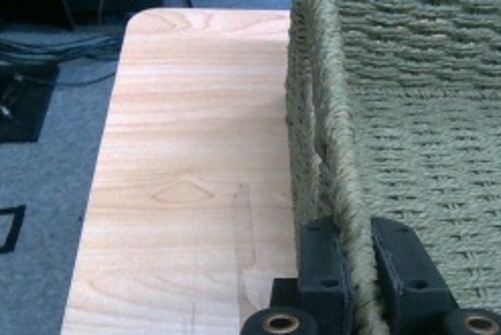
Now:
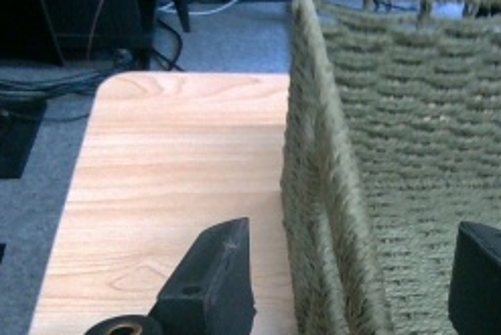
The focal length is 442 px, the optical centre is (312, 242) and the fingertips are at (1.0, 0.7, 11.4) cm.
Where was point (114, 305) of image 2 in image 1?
[158, 215]
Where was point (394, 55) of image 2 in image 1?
out of view
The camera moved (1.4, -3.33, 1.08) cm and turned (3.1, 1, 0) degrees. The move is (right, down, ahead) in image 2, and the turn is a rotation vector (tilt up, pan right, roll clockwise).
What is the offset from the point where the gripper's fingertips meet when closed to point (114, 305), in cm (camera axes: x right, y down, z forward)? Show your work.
In image 1: (158, 215)
Lens distortion: small
Without the rotation = (158, 215) rotated by (-3.1, -1, 0) degrees = (150, 239)
Disparity in y = 239 - 305 = -66 px
Pixels from centre = 239 - 242 = -3 px
Depth = (focal length * move down - pixels from centre * move ahead) / disparity = (442 * (-3.33) - (-3) * 1.08) / (-66) = (-1471.86 - (-3.24)) / (-66) = -1468.62 / (-66) = 22.3 cm
Right of the camera = (x - centre x) * depth / focal length = (114 - 312) * 22.3 / 442 = -10.0 cm
Down from the camera = (y - centre y) * depth / focal length = (305 - 242) * 22.3 / 442 = 3.2 cm
From the fingertips = (right, down, depth) - fingertips = (-10.0, 3.2, 22.3) - (1.0, 0.7, 11.4) = (-11.0, 2.5, 10.9) cm
Between the fingers? no
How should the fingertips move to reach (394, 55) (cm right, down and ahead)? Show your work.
In image 1: out of view, so can't triangulate
Estimated depth ≈ 23.2 cm
Right of the camera = (x - centre x) * depth / focal length = (394 - 312) * 23.2 / 442 = 4.3 cm
Down from the camera = (y - centre y) * depth / focal length = (55 - 242) * 23.2 / 442 = -9.8 cm
From the fingertips = (right, down, depth) - fingertips = (4.3, -9.8, 23.2) - (1.0, 0.7, 11.4) = (3.3, -10.5, 11.8) cm
Between the fingers? no
